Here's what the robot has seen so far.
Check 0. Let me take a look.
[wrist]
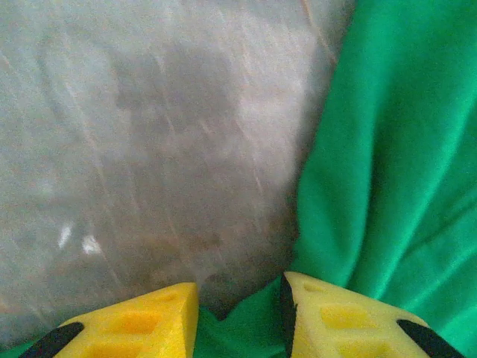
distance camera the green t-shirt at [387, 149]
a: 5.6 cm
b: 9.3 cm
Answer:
b: 9.3 cm
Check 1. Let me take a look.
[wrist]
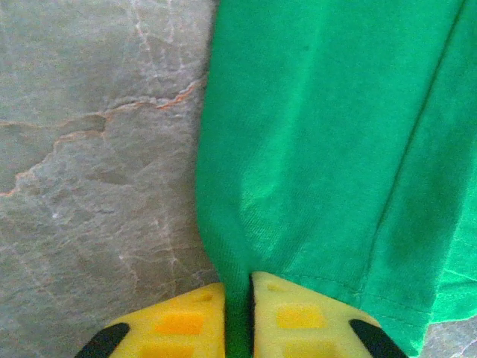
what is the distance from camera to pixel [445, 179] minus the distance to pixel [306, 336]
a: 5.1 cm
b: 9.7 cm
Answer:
a: 5.1 cm
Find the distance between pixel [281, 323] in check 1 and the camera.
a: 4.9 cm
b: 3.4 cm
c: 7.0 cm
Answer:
c: 7.0 cm
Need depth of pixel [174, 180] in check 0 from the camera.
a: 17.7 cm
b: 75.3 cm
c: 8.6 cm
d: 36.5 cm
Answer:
c: 8.6 cm
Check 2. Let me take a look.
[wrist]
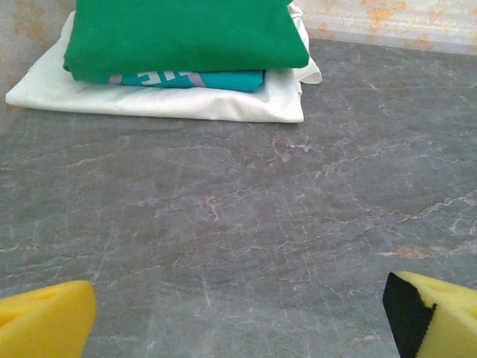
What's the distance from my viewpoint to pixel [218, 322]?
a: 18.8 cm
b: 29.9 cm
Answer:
a: 18.8 cm
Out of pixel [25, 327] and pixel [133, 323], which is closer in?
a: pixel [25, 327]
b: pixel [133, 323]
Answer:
a: pixel [25, 327]
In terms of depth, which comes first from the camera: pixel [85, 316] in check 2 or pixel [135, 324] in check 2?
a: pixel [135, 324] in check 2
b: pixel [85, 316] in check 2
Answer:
b: pixel [85, 316] in check 2
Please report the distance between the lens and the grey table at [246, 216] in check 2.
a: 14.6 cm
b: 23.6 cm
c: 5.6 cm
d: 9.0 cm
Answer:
b: 23.6 cm
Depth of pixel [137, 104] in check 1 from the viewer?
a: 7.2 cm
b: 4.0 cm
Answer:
a: 7.2 cm
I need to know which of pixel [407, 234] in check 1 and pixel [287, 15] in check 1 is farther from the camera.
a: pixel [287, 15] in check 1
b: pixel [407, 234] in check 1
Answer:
b: pixel [407, 234] in check 1
